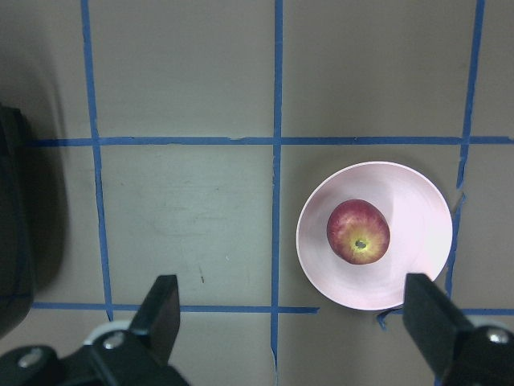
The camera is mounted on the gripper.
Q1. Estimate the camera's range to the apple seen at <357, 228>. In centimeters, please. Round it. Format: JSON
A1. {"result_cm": 43}

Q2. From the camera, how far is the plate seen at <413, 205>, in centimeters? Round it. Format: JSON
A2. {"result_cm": 49}

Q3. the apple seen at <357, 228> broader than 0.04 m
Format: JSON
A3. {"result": true}

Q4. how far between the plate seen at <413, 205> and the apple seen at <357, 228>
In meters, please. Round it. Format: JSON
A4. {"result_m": 0.11}

